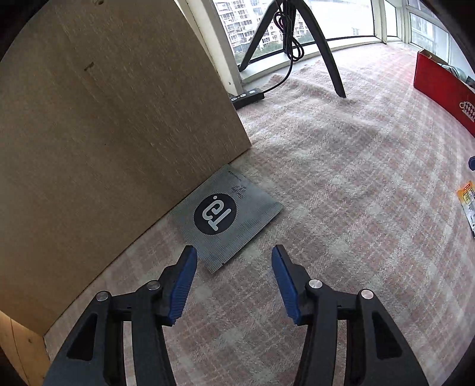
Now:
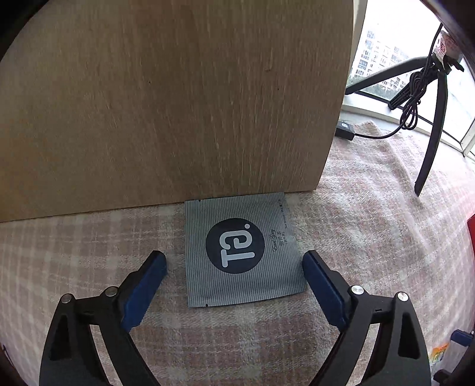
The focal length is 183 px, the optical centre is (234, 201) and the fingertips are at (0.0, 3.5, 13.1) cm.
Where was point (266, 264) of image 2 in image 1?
[242, 209]
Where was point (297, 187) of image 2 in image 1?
[235, 154]
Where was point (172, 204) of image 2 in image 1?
[164, 215]
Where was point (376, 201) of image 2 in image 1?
[304, 122]
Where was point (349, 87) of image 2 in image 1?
[242, 62]
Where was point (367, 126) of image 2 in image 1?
[273, 79]
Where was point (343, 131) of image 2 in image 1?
[252, 97]
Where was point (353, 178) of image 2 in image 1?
[278, 120]
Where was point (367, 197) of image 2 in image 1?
[296, 125]
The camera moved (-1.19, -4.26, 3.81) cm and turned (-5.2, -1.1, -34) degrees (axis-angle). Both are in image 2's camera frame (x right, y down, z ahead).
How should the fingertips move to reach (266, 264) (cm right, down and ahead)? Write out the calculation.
Match in image 1: (242, 209)
Lens distortion: small
Without the rotation = (242, 209) rotated by (5.2, 1.1, 34) degrees = (244, 197)
Parallax in y = 197 − 264 = -67 px
Pixels from centre = 197 − 201 = -4 px
Depth = (focal length × move down − pixels from centre × move ahead) / parallax = (183 × (-4.26) − (-4) × 3.81) / (-67) = (-779.58 − (-15.24)) / (-67) = -764.34 / (-67) = 11.4 cm
Right of the camera ≈ 2.1 cm
Down from the camera ≈ 4.1 cm
Offset = (right, down, depth) − fingertips = (2.1, 4.1, 11.4) − (0.0, 3.5, 13.1) = (2.1, 0.6, -1.7) cm
Is that point where the fingertips would close? maybe
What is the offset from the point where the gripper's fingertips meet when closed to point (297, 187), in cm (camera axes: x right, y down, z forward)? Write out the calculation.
Match in image 1: (235, 154)
Lens distortion: small
Without the rotation = (235, 154) rotated by (5.2, 1.1, 34) degrees = (270, 147)
Parallax in y = 147 − 187 = -40 px
Pixels from centre = 147 − 201 = -54 px
Depth = (focal length × move down − pixels from centre × move ahead) / parallax = (183 × (-4.26) − (-54) × 3.81) / (-40) = (-779.58 − (-205.74)) / (-40) = -573.84 / (-40) = 14.3 cm
Right of the camera ≈ 5.1 cm
Down from the camera ≈ -1.1 cm
Offset = (right, down, depth) − fingertips = (5.1, -1.1, 14.3) − (0.0, 3.5, 13.1) = (5.1, -4.6, 1.2) cm
Is that point where the fingertips would close? no
